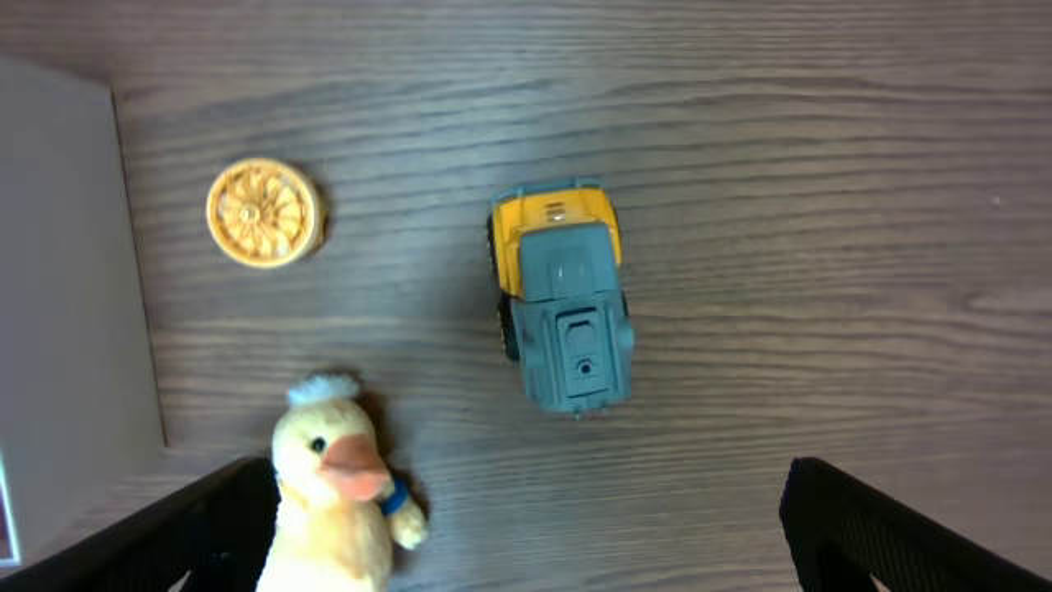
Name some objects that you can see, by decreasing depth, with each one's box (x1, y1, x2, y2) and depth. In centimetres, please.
1. yellow duck plush toy: [256, 375, 427, 592], 25.1 cm
2. gray box: [0, 58, 163, 566], 22.7 cm
3. toy truck: [488, 179, 634, 416], 22.0 cm

